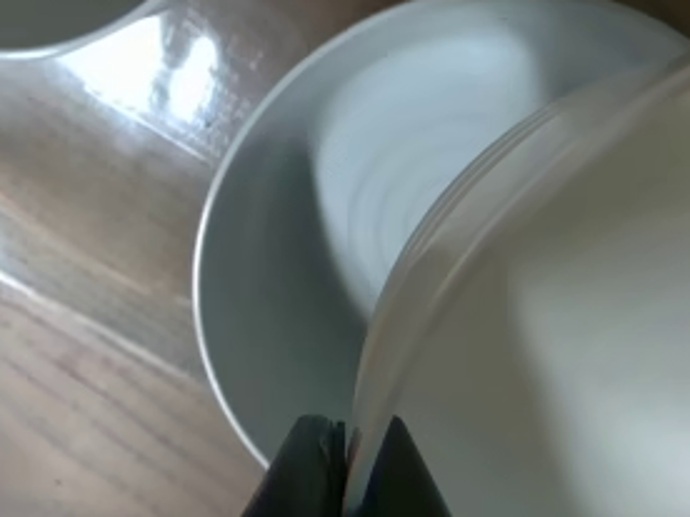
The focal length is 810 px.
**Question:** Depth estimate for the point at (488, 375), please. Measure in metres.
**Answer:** About 0.129 meters.

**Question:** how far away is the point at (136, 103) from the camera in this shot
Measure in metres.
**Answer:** About 0.208 meters from the camera.

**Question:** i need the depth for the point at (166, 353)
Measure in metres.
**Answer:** That's 0.232 meters.

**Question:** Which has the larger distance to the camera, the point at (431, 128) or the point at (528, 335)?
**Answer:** The point at (431, 128).

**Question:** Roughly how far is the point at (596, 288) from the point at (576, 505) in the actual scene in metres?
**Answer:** Close to 0.037 meters.

